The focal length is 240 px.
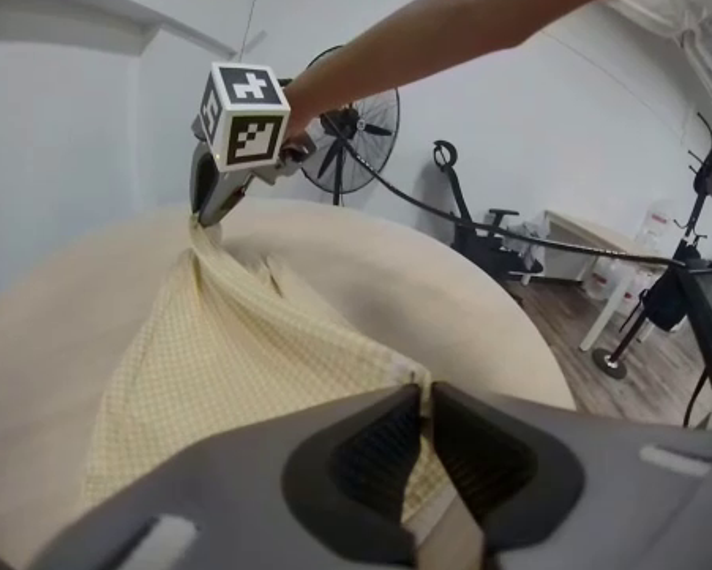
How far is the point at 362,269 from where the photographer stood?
1.231 ft

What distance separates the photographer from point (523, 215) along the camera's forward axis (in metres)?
1.547

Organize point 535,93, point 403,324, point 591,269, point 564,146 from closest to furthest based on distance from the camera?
1. point 403,324
2. point 535,93
3. point 564,146
4. point 591,269

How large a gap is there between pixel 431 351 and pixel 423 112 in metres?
1.575

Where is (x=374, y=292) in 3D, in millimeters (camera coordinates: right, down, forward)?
(25, 11, 324)

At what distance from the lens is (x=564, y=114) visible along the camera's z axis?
1069mm

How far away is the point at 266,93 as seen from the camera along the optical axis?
18.4cm

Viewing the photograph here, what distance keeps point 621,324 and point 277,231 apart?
268.8cm

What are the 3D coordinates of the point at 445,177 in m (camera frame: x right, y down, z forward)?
(0.599, -0.751, 1.462)

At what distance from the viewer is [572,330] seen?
1295mm

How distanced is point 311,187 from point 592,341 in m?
2.199

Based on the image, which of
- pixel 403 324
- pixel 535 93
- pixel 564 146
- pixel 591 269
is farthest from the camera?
pixel 591 269

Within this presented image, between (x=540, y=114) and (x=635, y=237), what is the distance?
2.018 meters

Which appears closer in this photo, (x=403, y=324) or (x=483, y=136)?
(x=403, y=324)

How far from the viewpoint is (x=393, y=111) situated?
1.173 meters

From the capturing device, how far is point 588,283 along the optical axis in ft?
5.605

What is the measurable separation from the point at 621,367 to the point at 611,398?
0.353m

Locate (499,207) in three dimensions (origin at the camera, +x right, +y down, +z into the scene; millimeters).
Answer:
(1080, -598, 1535)

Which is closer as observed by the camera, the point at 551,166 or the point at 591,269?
the point at 551,166

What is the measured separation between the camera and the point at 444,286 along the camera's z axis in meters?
0.346

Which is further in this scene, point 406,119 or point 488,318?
point 406,119

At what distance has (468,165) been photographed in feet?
4.587

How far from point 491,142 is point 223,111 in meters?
1.740
